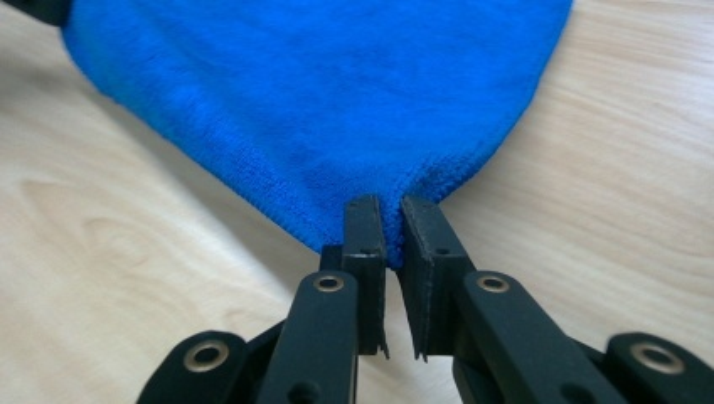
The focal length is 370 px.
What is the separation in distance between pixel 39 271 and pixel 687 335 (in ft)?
0.945

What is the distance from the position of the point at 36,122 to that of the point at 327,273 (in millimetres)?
272

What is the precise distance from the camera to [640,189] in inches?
7.20

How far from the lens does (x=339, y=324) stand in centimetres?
5.9

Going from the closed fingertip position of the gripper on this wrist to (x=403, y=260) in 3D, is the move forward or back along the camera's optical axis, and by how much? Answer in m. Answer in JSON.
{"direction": "back", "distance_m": 0.018}

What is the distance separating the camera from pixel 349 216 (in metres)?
0.093

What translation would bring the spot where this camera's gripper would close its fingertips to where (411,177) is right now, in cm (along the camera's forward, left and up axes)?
(1.7, -1.1, 1.7)

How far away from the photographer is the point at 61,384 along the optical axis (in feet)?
0.483

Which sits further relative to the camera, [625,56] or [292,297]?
[625,56]

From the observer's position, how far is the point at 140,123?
232 mm

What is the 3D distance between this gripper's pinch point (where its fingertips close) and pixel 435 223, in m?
0.026

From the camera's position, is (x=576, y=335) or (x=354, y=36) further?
(x=354, y=36)

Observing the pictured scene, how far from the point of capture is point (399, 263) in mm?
95

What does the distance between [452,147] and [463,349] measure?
111mm

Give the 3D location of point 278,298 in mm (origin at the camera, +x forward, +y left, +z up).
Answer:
(162, 34, -43)

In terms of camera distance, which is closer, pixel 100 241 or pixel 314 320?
pixel 314 320

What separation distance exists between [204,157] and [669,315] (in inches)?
8.24

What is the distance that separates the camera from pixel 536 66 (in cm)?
23.2

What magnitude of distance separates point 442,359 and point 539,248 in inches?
2.74

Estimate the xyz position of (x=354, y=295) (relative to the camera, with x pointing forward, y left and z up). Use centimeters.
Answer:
(6.6, 0.0, -1.7)

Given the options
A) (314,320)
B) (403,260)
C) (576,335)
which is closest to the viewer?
(314,320)

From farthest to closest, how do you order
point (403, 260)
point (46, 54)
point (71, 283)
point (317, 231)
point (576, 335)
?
point (46, 54) → point (71, 283) → point (576, 335) → point (317, 231) → point (403, 260)

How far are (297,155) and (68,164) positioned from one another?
155 millimetres

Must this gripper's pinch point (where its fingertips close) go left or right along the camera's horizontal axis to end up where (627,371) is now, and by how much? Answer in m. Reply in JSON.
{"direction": "right", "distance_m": 0.030}

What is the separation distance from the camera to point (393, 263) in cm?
9.6

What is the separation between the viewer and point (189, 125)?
0.565ft

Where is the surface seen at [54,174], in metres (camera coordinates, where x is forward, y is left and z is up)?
(0.212, 0.176, 0.017)
